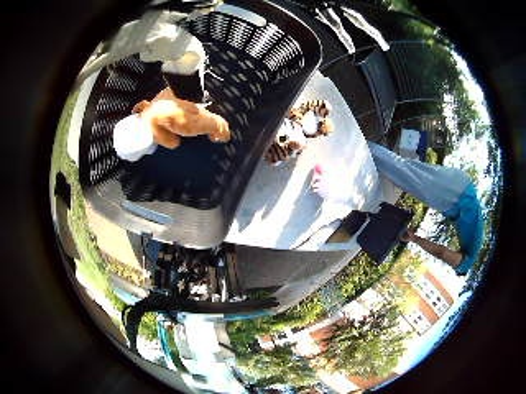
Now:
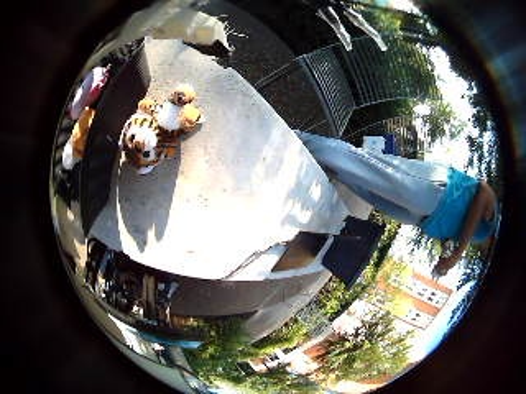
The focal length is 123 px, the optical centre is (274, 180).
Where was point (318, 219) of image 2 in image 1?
[364, 201]
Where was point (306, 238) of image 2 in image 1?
[354, 217]
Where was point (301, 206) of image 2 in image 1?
[357, 190]
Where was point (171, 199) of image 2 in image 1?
[284, 185]
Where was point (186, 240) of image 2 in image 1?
[284, 217]
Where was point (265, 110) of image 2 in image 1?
[348, 116]
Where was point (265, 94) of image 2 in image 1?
hidden
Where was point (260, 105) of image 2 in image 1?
[346, 112]
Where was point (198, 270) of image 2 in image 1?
[280, 242]
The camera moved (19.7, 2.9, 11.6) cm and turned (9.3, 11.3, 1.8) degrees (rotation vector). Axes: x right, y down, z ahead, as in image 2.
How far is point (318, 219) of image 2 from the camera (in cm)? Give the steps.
Same point in image 1: (364, 201)
Lens distortion: too large to triangulate
Estimated depth ≈ 59.1 cm
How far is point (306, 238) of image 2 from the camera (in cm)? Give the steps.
Same point in image 1: (354, 217)
Lens distortion: too large to triangulate
Estimated depth ≈ 55.3 cm
